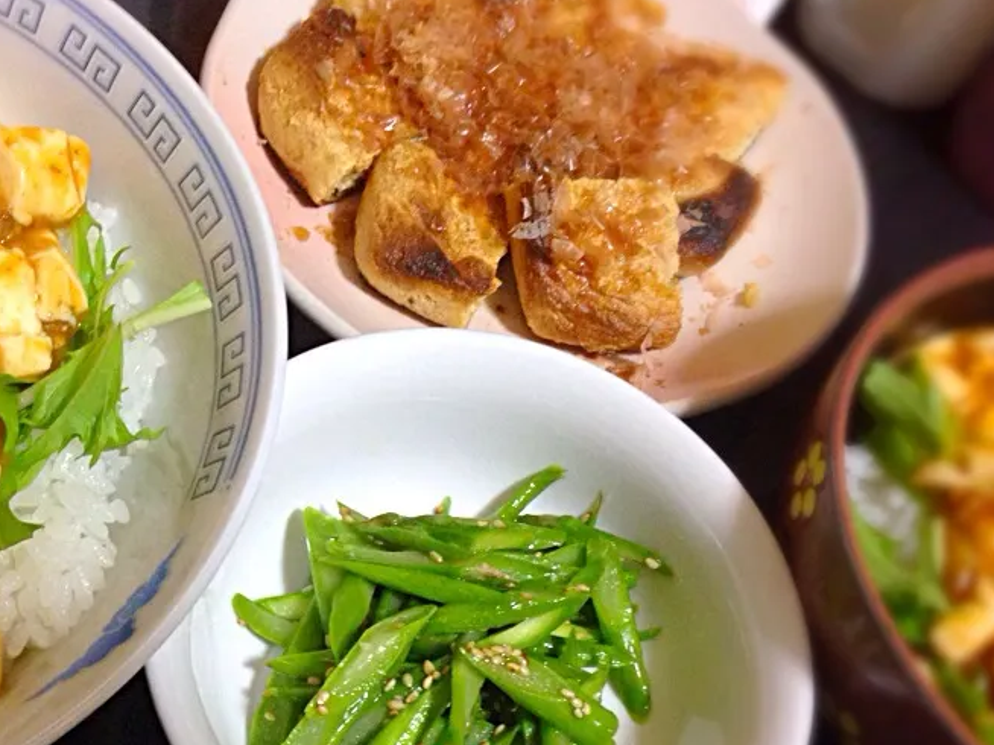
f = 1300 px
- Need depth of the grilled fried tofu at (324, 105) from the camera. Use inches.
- 11.5 inches
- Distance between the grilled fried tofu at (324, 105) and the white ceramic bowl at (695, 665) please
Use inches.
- 5.8 inches
